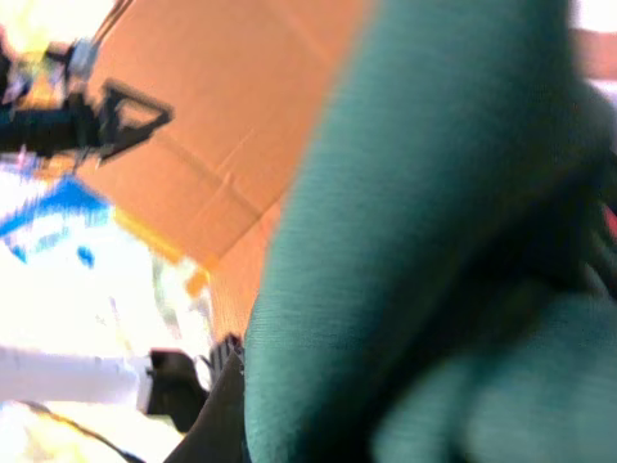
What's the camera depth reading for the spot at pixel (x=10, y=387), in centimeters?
About 44.4 centimeters from the camera.

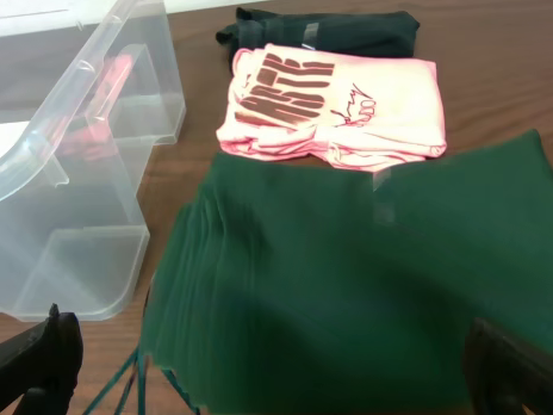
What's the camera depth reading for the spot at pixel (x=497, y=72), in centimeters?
About 37.1 centimeters from the camera.

